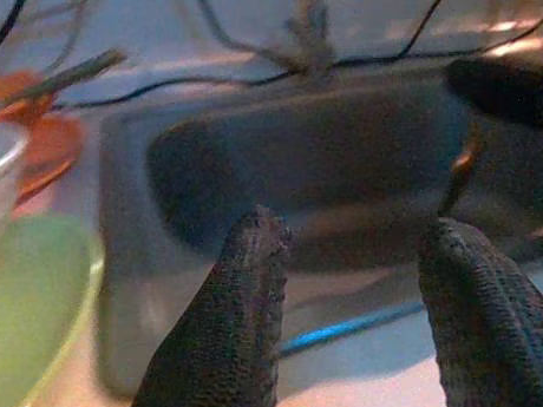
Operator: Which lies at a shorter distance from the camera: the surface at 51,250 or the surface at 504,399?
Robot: The surface at 504,399
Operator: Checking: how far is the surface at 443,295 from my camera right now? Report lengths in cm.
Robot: 8.2 cm
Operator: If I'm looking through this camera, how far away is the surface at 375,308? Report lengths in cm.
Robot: 19.3 cm
